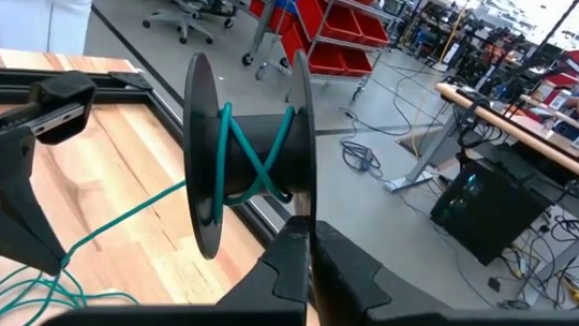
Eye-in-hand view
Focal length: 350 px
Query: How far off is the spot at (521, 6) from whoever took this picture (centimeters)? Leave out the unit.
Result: 462.2
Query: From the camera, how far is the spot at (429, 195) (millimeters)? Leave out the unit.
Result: 2642
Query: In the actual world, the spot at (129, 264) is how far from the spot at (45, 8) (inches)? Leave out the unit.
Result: 66.9
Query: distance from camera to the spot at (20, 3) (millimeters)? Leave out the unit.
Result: 1472
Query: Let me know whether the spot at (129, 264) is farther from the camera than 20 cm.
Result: yes
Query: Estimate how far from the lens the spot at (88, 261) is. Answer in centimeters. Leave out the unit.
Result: 33.9
